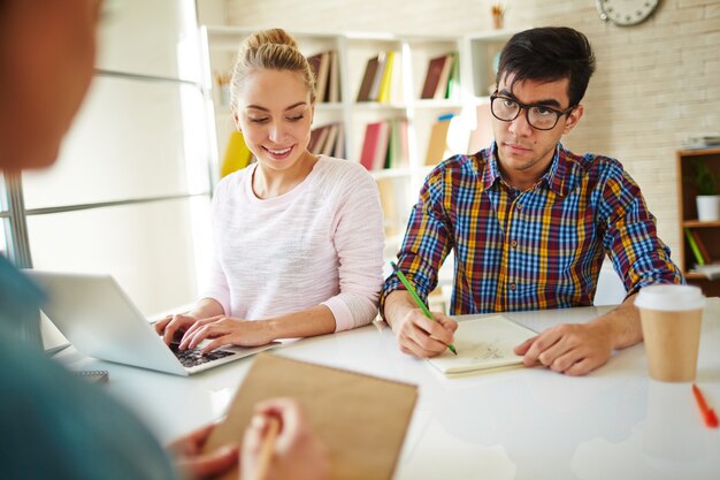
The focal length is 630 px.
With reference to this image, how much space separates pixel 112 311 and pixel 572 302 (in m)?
1.21

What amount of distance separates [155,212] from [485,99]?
7.78 ft

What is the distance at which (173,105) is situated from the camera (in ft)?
14.1

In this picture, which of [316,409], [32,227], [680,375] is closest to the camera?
[316,409]

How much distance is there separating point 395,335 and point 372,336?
0.05m

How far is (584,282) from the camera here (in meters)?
1.76

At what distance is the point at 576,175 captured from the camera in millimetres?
1714

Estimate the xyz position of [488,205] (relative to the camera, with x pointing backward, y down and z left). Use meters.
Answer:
(-1.78, -0.10, -0.36)

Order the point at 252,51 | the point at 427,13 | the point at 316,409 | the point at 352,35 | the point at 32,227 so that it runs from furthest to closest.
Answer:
the point at 427,13 > the point at 352,35 > the point at 32,227 > the point at 252,51 > the point at 316,409

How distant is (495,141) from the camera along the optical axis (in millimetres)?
1788

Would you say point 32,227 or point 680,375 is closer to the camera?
point 680,375

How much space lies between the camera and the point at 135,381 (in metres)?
1.24

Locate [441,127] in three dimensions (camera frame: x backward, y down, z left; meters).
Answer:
(-4.39, -0.78, -0.56)

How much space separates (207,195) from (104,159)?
0.67m

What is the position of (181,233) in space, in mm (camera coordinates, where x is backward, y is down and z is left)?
(-4430, -48, 1256)

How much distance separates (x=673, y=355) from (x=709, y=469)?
31 cm

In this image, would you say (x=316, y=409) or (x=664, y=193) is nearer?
(x=316, y=409)

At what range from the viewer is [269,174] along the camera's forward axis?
5.83ft

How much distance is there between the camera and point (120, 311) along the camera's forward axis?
1.14 m

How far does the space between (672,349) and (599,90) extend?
3.65 meters

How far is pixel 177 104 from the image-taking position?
4.34 meters

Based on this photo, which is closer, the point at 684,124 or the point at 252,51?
the point at 252,51

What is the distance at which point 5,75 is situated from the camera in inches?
15.3
